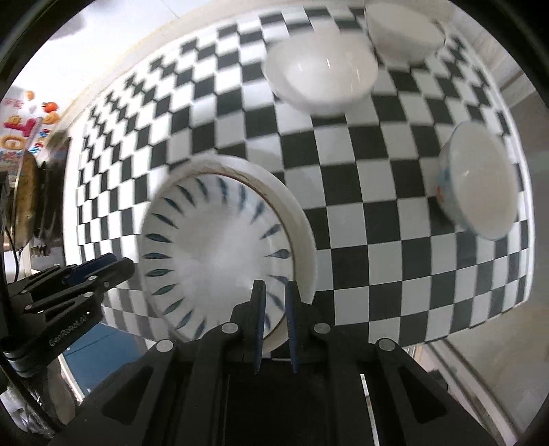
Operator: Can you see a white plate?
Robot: yes
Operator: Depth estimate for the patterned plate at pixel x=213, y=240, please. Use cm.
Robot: 23.7 cm or so.
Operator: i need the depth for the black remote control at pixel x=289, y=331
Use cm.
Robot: There isn't a black remote control in this view.
